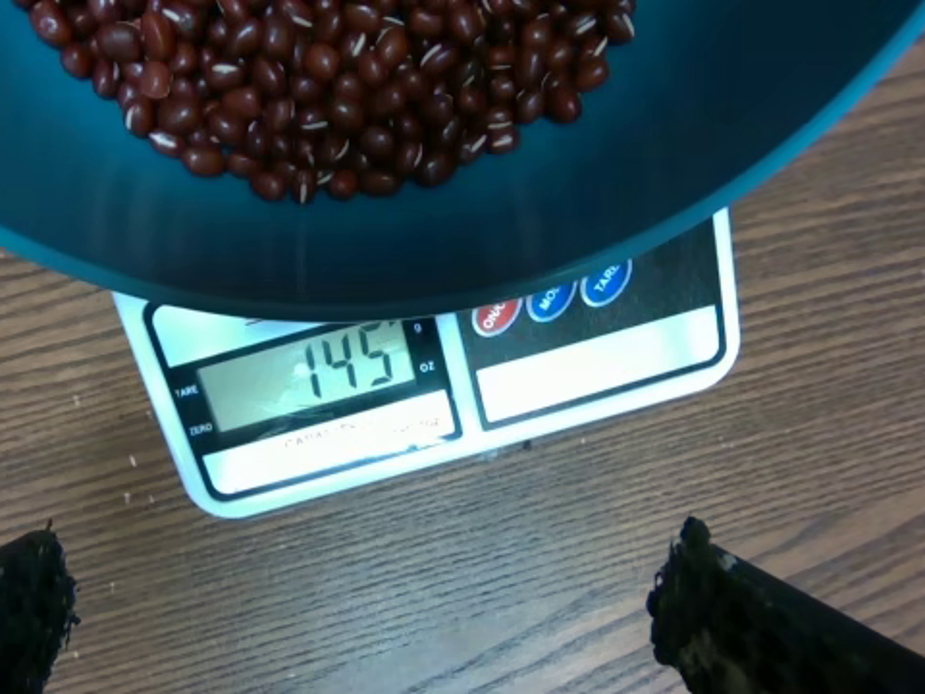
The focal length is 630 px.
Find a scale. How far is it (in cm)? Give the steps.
Location: (309, 407)
Edges: (154, 409), (736, 328)
Size in pixels = sqrt((736 - 154)^2 + (409 - 328)^2) = 588 px
Real size ≈ 15.3 cm
Distance = focal length * real size / size in pixels = 630 * 15.3 / 588 = 16.4 cm
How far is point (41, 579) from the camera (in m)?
0.088
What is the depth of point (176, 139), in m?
0.119
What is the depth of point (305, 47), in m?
0.117
